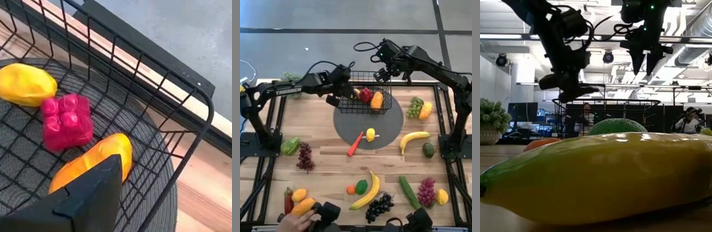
[INFO] nearer to lens (the lemon at pixel (24, 85) / point (183, 6)): lemon at pixel (24, 85)
[INFO] point (12, 109) compared to point (96, 196), nearer: point (96, 196)
[INFO] dist the lemon at pixel (24, 85) to point (96, 196) (inches): 10.1
